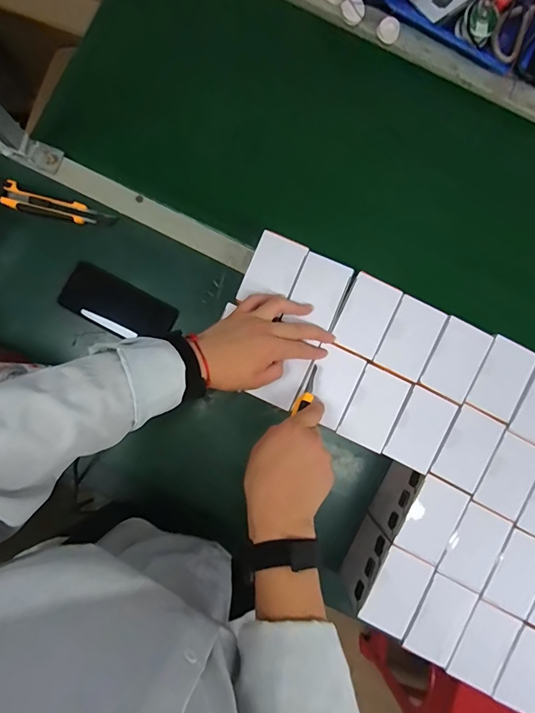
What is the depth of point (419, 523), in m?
0.505
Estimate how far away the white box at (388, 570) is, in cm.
53.4
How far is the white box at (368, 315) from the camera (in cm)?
49.7
